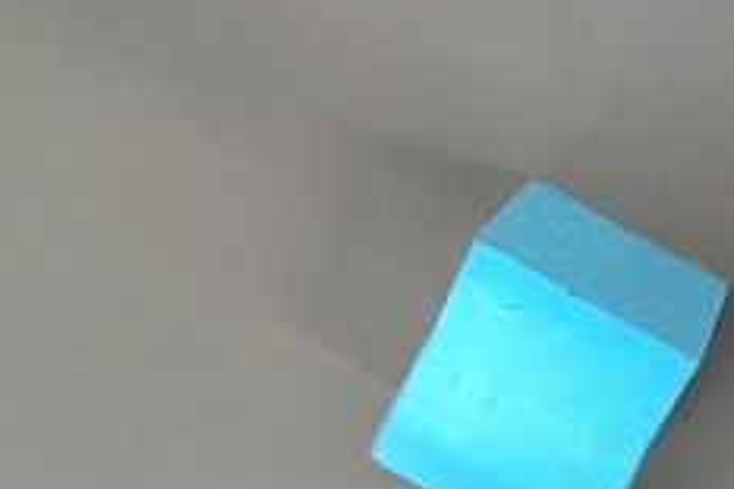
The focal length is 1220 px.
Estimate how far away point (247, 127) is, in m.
0.350
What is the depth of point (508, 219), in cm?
29.6
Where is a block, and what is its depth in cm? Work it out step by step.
Position in the image: (571, 335)
Opposite edges: (442, 314), (657, 432)
Size in the image = sqrt((657 - 442)**2 + (432 - 314)**2) = 245 px
Physical size ~ 5.5 cm
Distance from the camera = focal length * physical size / size in the image = 1220 * 5.5 / 245 = 27.4 cm
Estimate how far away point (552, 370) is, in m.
0.276
